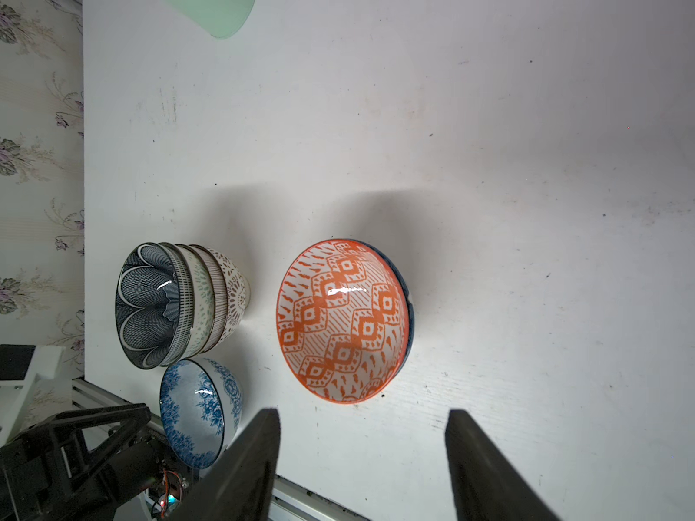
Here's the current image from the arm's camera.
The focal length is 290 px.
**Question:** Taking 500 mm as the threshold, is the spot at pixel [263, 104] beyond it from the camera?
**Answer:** no

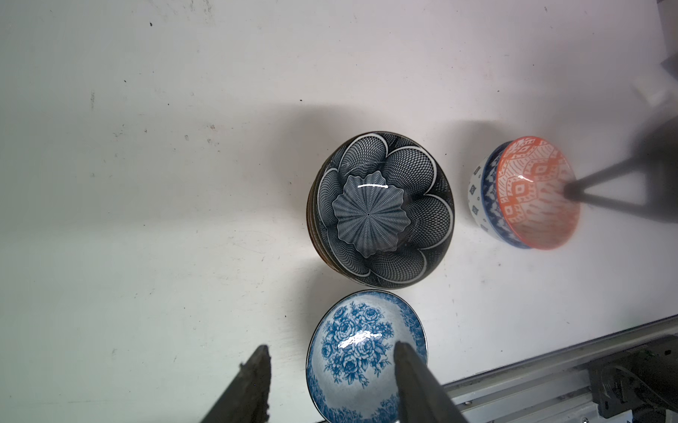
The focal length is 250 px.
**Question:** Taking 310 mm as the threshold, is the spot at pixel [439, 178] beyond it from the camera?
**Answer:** no

